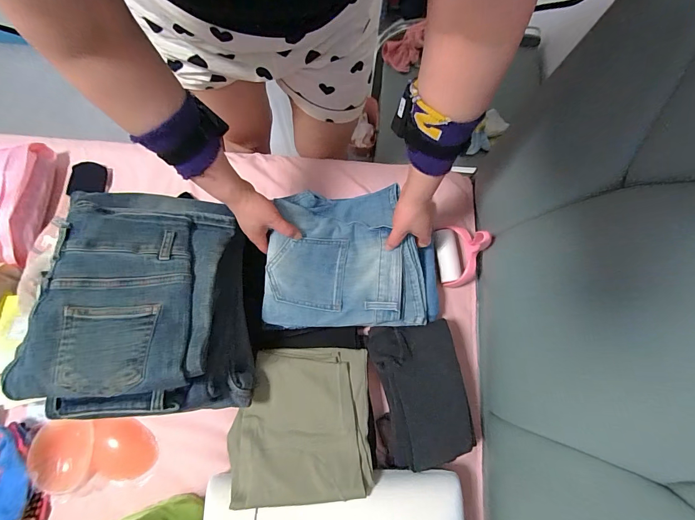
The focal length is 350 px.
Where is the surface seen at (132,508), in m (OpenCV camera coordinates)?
(-0.375, 0.433, 0.612)

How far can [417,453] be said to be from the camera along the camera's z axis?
539 mm

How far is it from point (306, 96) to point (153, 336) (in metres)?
0.486

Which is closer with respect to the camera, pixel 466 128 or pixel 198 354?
pixel 466 128

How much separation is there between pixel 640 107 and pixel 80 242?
668mm

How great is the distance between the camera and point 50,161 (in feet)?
2.255

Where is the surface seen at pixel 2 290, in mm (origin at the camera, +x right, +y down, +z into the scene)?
(-601, 53, 610)

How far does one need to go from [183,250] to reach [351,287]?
0.268 meters

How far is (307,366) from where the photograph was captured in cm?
58.0

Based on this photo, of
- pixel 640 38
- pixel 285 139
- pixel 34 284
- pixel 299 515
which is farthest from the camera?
pixel 285 139

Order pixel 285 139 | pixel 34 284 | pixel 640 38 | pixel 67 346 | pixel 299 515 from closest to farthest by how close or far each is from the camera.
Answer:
pixel 640 38 < pixel 67 346 < pixel 299 515 < pixel 34 284 < pixel 285 139

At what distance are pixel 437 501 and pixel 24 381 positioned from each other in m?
0.581

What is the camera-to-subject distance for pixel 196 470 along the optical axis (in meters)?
0.630

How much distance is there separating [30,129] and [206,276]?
1485 mm

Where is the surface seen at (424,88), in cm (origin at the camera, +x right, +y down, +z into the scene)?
(8.5, -19.0, 38.5)

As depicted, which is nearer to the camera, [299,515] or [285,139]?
[299,515]

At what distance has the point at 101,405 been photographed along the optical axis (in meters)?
0.453

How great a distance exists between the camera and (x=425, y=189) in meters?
0.492

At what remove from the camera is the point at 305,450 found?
0.537 metres

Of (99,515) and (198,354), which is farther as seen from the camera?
(99,515)

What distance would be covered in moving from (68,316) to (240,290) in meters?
0.231

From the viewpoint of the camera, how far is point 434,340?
0.586 m

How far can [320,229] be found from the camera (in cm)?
58.5
